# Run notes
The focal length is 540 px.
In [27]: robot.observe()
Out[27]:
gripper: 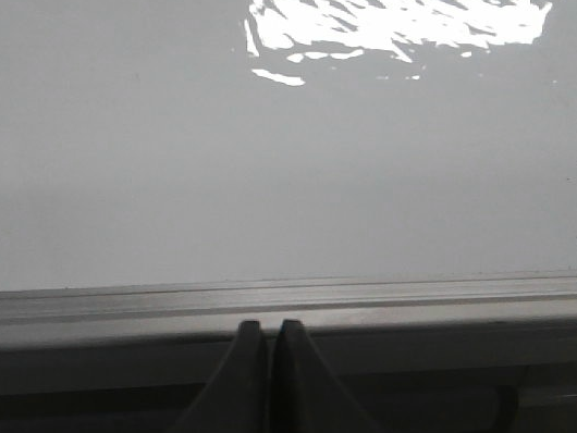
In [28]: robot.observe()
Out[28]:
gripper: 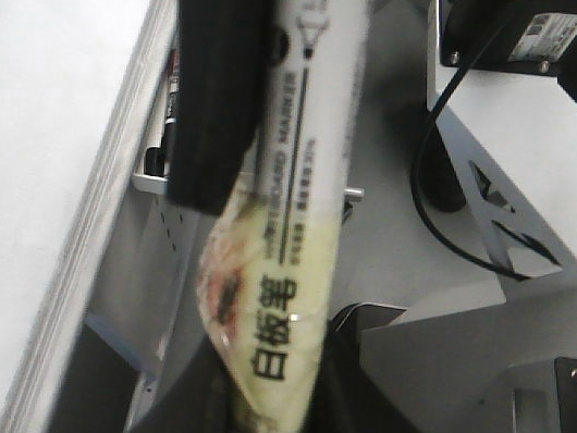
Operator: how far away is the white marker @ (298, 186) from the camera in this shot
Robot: about 3.2 inches
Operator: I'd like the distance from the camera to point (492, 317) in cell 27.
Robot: about 6.1 inches
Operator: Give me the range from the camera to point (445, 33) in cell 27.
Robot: about 8.4 inches
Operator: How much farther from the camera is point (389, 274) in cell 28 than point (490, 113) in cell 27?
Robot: 38.7 inches
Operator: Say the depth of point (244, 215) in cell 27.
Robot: about 7.6 inches
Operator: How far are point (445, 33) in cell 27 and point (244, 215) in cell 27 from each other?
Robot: about 4.2 inches
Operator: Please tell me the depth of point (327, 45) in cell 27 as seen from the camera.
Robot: about 8.1 inches
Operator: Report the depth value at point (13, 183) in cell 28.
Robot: about 9.1 inches
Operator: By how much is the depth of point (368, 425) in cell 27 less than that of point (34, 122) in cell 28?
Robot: 6.5 inches
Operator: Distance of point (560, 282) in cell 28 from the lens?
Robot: about 18.0 inches
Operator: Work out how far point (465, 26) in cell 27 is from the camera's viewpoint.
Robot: about 8.4 inches
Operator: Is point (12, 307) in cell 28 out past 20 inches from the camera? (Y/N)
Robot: N
